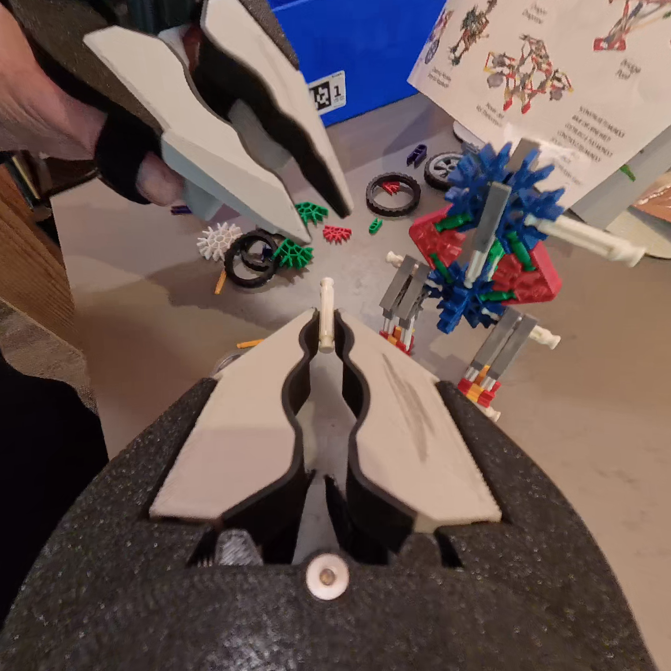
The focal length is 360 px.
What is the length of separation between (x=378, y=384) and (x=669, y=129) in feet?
0.74

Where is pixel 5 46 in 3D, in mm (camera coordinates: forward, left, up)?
(159, 144, 126)

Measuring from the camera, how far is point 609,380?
0.21 metres

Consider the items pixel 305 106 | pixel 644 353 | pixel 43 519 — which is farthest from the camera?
pixel 644 353

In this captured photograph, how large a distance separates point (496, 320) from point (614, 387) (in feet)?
0.35

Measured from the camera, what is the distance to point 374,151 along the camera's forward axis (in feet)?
1.12

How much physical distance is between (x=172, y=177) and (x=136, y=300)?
0.15m

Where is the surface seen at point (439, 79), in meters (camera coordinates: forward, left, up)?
(0.224, -0.063, 0.154)

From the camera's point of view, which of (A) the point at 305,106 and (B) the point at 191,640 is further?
(A) the point at 305,106

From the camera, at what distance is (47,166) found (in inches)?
14.52

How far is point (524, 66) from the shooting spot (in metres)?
0.19

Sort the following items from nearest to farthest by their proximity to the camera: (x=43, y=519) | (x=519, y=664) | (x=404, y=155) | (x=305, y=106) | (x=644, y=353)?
(x=519, y=664) → (x=305, y=106) → (x=43, y=519) → (x=644, y=353) → (x=404, y=155)

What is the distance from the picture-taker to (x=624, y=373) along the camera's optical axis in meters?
0.21

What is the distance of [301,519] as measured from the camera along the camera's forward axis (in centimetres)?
18.5

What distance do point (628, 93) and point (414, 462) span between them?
0.635 feet

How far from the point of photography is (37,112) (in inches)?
6.65

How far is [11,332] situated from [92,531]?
6.502 ft

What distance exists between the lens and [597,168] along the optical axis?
0.545 ft

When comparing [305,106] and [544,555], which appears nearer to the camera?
[544,555]

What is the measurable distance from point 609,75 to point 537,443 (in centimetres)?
17.9

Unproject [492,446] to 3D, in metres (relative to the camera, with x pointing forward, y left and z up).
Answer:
(0.077, -0.034, -0.024)

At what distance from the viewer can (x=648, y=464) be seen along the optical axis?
18.6 cm

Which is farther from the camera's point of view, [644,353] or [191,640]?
[644,353]
